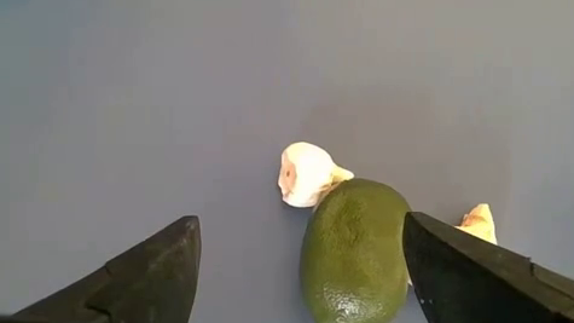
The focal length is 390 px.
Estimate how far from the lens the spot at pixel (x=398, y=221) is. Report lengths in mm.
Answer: 169 millimetres.
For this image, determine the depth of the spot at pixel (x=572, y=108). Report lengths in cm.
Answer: 25.4 centimetres.
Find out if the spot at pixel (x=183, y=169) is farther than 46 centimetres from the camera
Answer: No.
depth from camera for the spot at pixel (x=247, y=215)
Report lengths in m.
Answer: 0.215 metres.
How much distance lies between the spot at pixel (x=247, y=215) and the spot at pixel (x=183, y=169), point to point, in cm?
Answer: 4.8 centimetres.
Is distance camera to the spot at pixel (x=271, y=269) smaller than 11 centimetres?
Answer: No.
